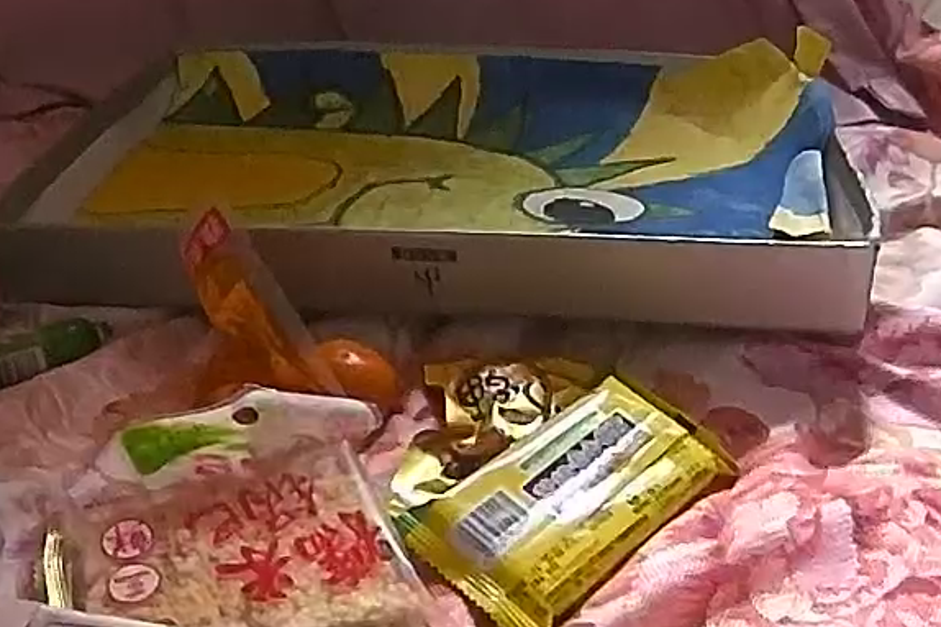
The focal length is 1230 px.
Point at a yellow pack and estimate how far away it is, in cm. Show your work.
Location: (554, 512)
Edges: (516, 442), (620, 563)
Apparent size = √((620 − 516)² + (563 − 442)²) = 160 px
Actual size ≈ 5.2 cm
Depth = focal length × actual size ÷ apparent size = 1230 × 5.2 ÷ 160 = 40.0 cm
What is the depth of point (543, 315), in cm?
45.5
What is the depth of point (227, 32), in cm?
75.4
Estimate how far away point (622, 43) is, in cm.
74.5
